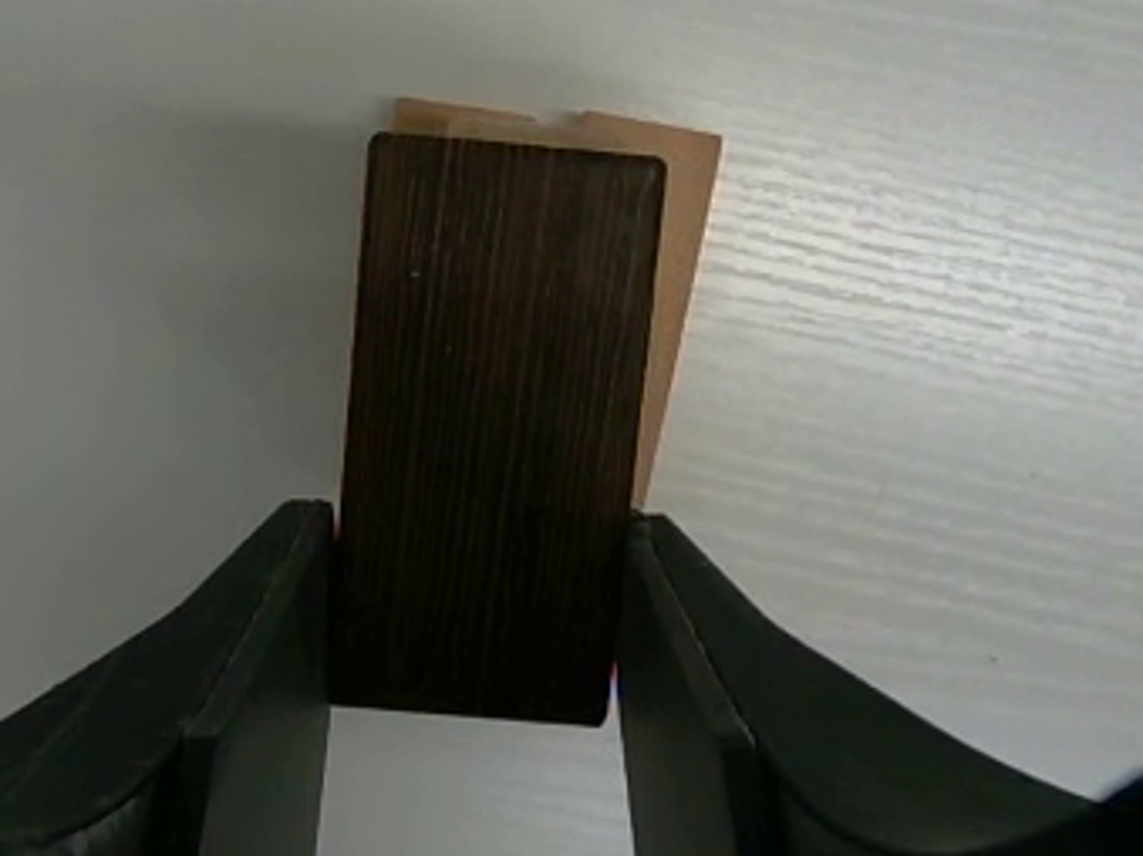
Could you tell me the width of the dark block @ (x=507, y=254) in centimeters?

2.9

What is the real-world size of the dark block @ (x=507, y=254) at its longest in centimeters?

5.8

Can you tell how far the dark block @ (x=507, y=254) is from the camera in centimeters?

13.2

